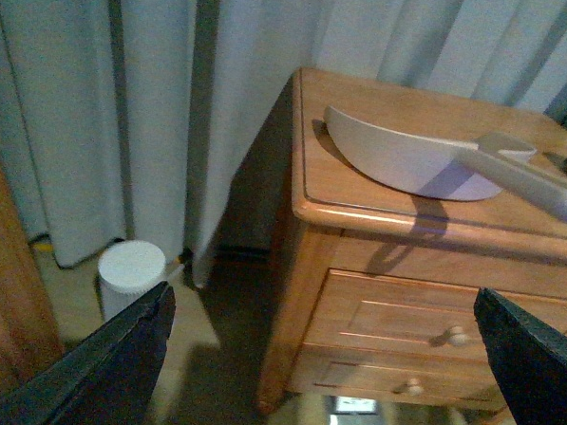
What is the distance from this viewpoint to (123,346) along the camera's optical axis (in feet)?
0.252

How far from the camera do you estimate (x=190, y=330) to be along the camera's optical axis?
2.551 feet

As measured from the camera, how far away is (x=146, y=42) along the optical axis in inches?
21.83

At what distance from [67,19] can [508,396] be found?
66.4 cm

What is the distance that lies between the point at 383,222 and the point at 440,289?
0.136 metres

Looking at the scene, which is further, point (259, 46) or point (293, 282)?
point (259, 46)

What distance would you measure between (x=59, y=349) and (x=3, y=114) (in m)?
0.420

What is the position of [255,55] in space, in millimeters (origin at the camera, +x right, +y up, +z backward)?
(-45, 259, -628)

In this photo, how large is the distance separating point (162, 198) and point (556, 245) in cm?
62.3

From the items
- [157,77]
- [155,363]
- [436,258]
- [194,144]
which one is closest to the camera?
[155,363]

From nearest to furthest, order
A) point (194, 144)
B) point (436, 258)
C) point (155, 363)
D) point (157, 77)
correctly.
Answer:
1. point (155, 363)
2. point (436, 258)
3. point (157, 77)
4. point (194, 144)

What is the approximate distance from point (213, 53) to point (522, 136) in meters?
0.510

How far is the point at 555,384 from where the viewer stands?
72 mm

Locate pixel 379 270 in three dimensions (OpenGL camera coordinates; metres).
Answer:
(0.106, -0.064, -0.414)

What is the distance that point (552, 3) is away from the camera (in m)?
0.580

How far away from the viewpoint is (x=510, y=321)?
86 millimetres

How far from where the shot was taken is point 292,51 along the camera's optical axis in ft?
2.117

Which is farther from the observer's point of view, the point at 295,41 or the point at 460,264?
the point at 295,41

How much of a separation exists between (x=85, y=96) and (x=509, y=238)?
0.648 m

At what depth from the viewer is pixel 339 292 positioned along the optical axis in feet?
1.436

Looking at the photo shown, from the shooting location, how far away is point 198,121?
0.680 metres

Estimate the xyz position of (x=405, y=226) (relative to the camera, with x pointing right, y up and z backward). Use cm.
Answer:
(11.7, -1.3, -36.2)
